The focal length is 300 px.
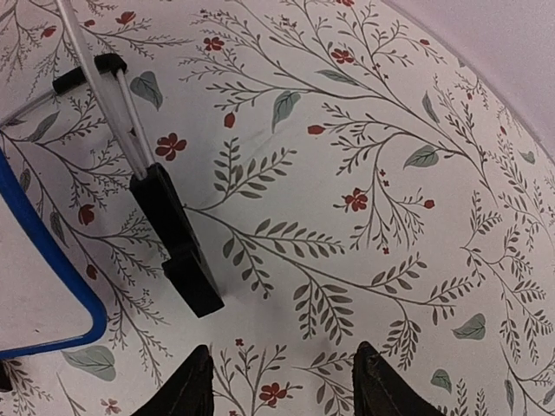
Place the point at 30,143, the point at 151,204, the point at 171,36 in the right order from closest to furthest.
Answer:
the point at 151,204
the point at 30,143
the point at 171,36

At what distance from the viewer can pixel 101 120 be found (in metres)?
0.152

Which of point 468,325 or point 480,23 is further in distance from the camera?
point 480,23

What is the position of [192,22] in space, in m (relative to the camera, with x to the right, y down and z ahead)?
(-0.063, -0.133, 0.179)

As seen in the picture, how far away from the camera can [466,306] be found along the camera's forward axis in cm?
15.6

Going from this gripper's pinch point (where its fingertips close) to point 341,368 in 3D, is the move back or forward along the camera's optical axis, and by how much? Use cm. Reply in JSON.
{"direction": "forward", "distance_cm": 4.4}

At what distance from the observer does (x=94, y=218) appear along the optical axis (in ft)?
0.452

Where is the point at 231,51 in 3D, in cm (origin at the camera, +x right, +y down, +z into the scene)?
(-3.1, -10.2, 17.6)

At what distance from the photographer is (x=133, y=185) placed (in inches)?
4.19

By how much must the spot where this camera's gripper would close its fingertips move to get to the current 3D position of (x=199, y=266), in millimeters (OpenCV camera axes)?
(-32, -29, 16)

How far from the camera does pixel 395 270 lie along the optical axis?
0.508 feet

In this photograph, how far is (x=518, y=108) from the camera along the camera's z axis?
0.217 metres

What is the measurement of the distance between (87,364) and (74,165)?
111 mm

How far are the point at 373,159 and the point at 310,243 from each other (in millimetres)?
65

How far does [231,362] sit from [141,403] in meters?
0.055

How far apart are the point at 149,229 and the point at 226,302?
2.12 inches

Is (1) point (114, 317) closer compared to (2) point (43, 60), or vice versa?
(1) point (114, 317)

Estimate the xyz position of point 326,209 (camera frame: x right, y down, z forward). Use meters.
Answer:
(0.026, 0.002, 0.158)

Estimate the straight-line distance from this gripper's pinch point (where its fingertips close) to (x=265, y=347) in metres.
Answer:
0.046

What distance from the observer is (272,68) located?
17.6 cm

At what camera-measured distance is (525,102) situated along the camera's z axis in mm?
211

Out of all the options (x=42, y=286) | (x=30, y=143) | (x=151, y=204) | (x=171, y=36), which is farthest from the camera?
(x=171, y=36)

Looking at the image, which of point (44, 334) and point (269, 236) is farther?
point (269, 236)

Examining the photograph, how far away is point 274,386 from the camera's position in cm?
13.0

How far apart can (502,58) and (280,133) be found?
23.4 centimetres

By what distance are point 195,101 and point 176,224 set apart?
8.2cm

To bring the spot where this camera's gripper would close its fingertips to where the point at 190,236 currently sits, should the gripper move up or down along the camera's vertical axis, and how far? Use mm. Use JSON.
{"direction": "up", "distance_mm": 39}
